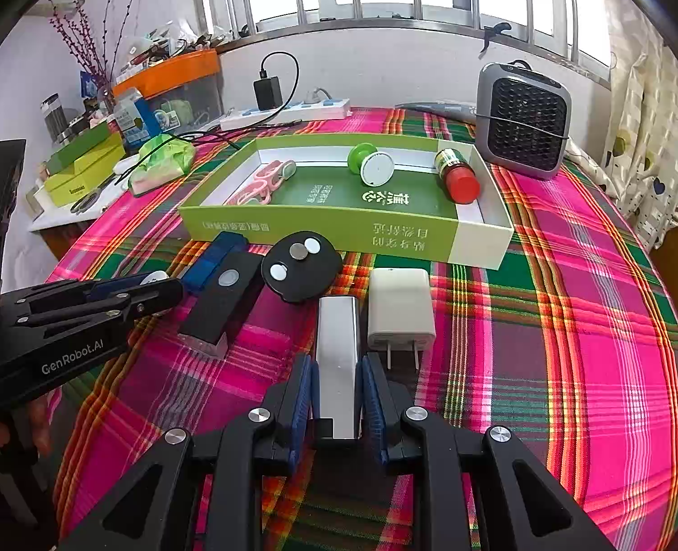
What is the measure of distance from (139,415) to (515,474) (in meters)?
0.175

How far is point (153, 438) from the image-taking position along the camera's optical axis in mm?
104

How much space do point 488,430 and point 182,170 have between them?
1.353 ft

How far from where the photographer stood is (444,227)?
15.3 centimetres

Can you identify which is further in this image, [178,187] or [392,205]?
[178,187]

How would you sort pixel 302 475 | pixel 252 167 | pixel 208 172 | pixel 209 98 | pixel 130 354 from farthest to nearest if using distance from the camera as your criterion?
pixel 209 98 > pixel 208 172 > pixel 252 167 > pixel 130 354 > pixel 302 475

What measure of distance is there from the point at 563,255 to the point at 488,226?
0.100 metres

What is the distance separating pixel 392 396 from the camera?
8.7 cm

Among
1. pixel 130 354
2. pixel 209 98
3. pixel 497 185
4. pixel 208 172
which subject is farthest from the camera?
pixel 209 98

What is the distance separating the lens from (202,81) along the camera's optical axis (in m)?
0.514

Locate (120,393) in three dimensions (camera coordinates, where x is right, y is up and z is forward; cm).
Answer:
(-13.6, -7.1, 12.0)

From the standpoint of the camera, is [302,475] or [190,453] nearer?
[190,453]

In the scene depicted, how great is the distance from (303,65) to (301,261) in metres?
0.655

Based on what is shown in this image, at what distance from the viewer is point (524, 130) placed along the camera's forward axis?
228 millimetres

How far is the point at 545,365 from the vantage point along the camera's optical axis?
0.116 m

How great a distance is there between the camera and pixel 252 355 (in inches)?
5.45

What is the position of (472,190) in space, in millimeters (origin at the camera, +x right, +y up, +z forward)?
(111, 72, 205)

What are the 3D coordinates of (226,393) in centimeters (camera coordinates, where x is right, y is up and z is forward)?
(-5.7, -5.9, 12.3)

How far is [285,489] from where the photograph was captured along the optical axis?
9.0 centimetres

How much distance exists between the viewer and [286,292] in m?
0.153

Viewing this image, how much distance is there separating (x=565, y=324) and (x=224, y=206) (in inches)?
9.52

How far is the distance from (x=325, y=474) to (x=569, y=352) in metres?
0.151

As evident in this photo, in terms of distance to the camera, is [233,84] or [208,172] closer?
[208,172]
